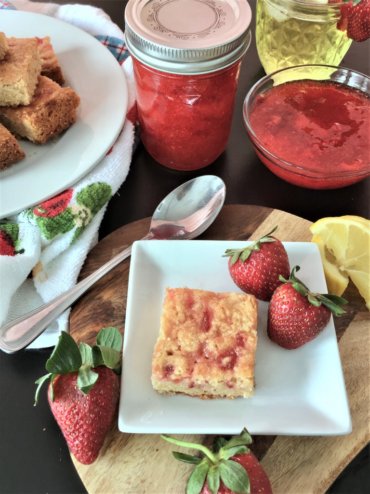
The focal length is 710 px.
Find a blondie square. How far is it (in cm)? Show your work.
Location: (205, 345)
Edge pixels: (191, 395), (220, 293)
Apparent size = √((220 − 191)² + (395 − 293)²) = 106 px
Actual size ≈ 6.0 cm
Depth = focal length × actual size ÷ apparent size = 710 × 6.0 ÷ 106 = 40.2 cm
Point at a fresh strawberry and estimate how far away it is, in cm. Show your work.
Location: (84, 391)
Edge pixels: (80, 461), (103, 327)
Apparent size = √((103 − 80)² + (461 − 327)²) = 136 px
Actual size ≈ 7.3 cm
Depth = focal length × actual size ÷ apparent size = 710 × 7.3 ÷ 136 = 38.1 cm
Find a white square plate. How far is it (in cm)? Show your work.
Location: (278, 368)
Edge pixels: (128, 297), (351, 426)
Apparent size = √((351 − 128)² + (426 − 297)²) = 258 px
Actual size ≈ 14.9 cm
Depth = focal length × actual size ÷ apparent size = 710 × 14.9 ÷ 258 = 41.0 cm
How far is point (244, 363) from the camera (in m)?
0.40
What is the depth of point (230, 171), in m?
0.54
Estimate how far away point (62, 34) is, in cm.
61.0
